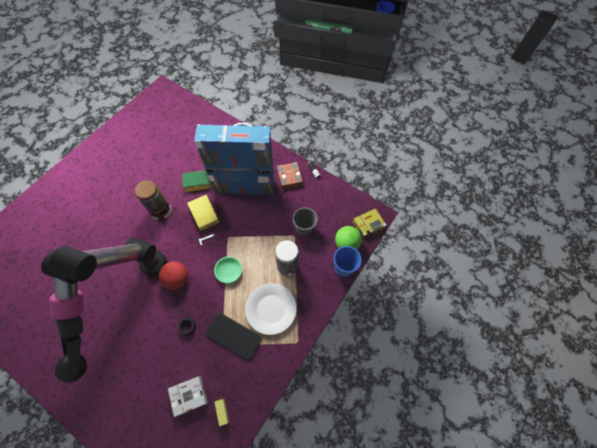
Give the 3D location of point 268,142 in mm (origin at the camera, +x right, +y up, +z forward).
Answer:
(-83, 221, 977)

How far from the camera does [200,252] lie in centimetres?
114.3

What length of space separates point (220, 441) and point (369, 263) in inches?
45.21

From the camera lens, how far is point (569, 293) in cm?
181.5

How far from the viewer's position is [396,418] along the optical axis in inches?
61.59

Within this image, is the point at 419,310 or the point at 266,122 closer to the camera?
the point at 419,310

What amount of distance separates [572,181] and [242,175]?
2.032 m

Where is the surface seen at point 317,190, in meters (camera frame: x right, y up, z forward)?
(0.067, 0.119, 1.249)

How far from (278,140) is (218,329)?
4.625 ft

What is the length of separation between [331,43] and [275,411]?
188.3 centimetres

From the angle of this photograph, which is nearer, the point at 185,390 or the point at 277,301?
the point at 185,390

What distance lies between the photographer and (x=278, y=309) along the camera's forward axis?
1.069 metres

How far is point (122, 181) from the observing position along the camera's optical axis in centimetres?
124.8

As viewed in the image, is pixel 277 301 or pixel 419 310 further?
pixel 419 310

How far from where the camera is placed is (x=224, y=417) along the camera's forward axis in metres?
0.927

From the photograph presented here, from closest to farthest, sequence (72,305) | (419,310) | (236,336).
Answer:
(72,305)
(236,336)
(419,310)

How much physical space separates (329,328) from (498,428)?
0.834 metres

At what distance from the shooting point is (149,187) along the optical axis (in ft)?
3.504

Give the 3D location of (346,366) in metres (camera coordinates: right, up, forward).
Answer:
(0.222, -0.656, 1.649)

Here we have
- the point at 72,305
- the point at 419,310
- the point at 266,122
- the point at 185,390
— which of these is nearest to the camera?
the point at 72,305

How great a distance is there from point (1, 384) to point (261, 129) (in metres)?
1.670

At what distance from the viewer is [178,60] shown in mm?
2440

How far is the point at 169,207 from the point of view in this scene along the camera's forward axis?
117.3 centimetres
